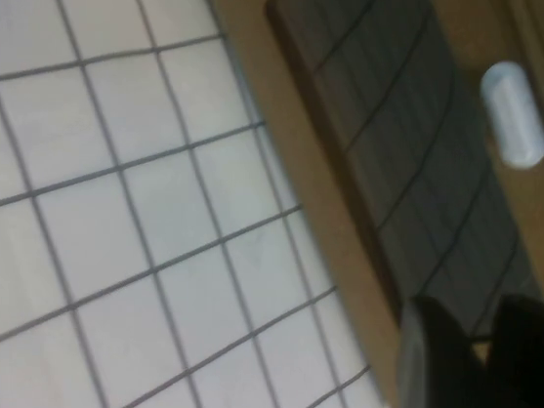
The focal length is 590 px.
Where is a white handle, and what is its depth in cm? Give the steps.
Position in the image: (514, 115)
Edge pixels: (496, 63), (530, 167)
Span in pixels = sqrt((530 - 496)**2 + (167 - 63)**2) = 109 px
Actual span ~ 4.0 cm
Distance = focal length * actual span / span in pixels = 590 * 4.0 / 109 = 21.7 cm
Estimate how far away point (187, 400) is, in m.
0.28
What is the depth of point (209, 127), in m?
0.31
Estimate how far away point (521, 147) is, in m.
0.22
